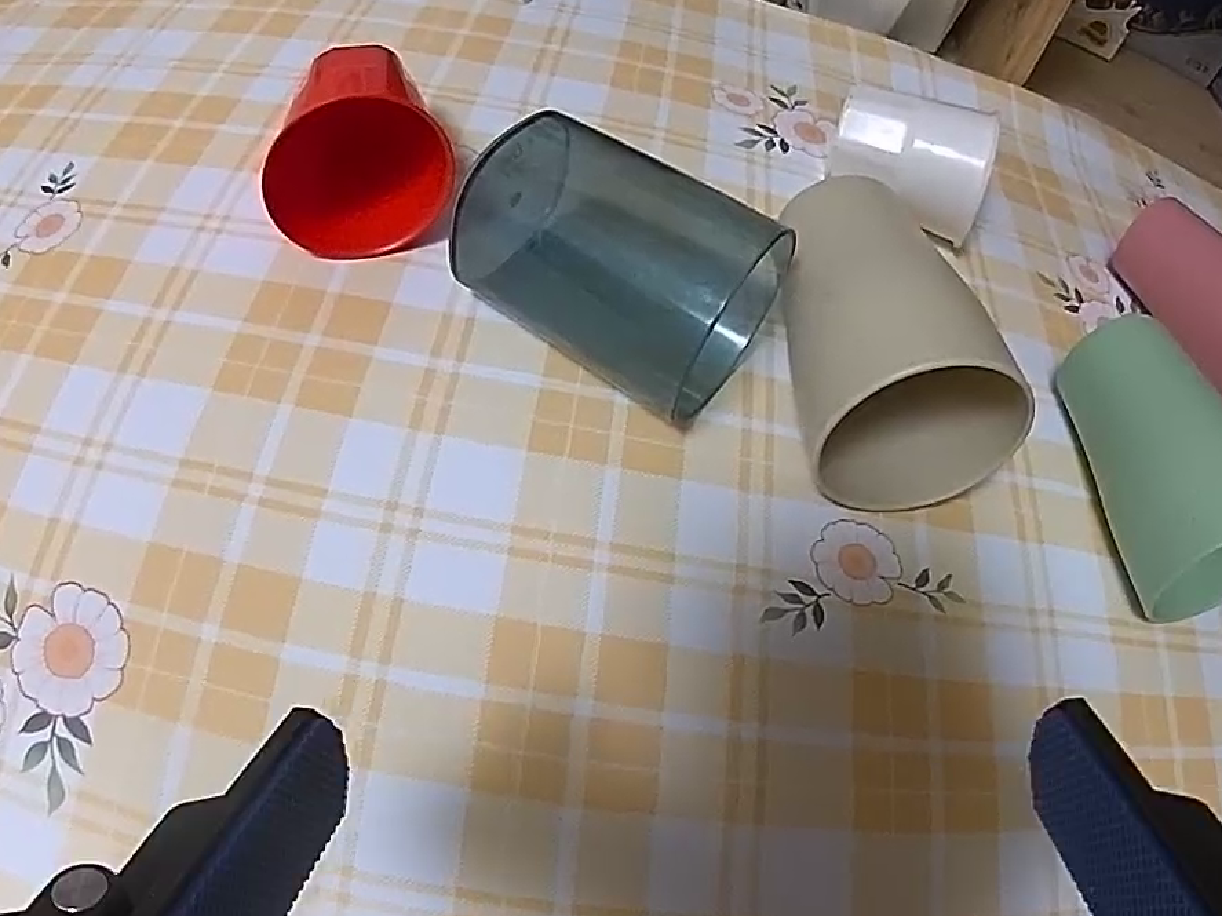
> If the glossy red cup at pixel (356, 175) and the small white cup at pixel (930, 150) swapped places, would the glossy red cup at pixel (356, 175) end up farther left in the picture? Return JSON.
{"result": "no"}
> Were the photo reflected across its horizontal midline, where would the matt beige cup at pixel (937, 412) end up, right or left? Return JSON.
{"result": "right"}
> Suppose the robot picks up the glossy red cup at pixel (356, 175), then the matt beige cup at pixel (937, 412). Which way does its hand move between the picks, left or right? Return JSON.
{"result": "right"}
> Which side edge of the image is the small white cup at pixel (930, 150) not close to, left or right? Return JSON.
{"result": "left"}
